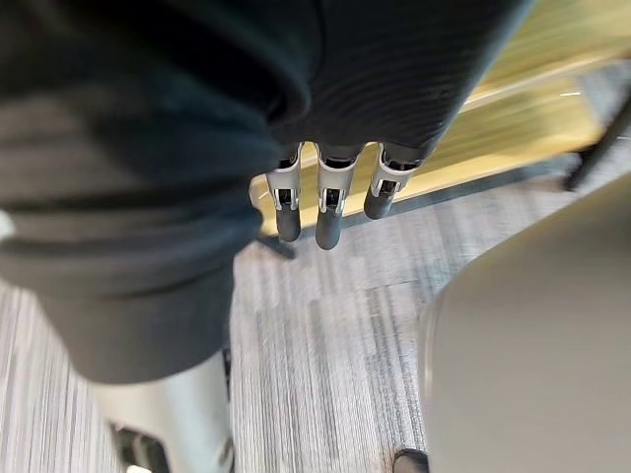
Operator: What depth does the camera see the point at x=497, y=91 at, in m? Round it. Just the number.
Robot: 0.31
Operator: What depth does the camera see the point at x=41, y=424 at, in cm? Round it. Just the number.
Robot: 84
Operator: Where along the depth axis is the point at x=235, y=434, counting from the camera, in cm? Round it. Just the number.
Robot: 63
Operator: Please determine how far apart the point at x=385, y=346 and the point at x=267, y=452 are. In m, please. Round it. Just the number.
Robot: 0.32
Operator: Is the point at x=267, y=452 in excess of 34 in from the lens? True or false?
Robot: false
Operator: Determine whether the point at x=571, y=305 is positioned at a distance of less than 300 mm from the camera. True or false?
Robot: true
